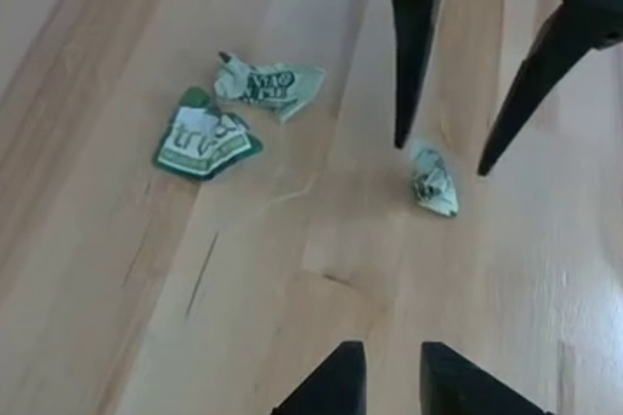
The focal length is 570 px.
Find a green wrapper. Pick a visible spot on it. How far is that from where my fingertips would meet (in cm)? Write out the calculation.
Where the fingertips would meet: at (406, 373), depth ≈ 10.9 cm
Green wrapper: at (208, 142), depth ≈ 21.8 cm
Ahead = object depth − fingertip depth = 21.8 − 10.9 = 10.9 cm
Right of the fingertips ≈ -6.6 cm
Down from the fingertips ≈ -7.0 cm
Straight-line distance = √(ahead² + right² + down²) = √(10.9² + (-6.6)² + (-7.0)²) = 14.5 cm
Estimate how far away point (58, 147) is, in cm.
20.1
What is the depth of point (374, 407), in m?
0.217
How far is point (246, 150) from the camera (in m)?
0.214
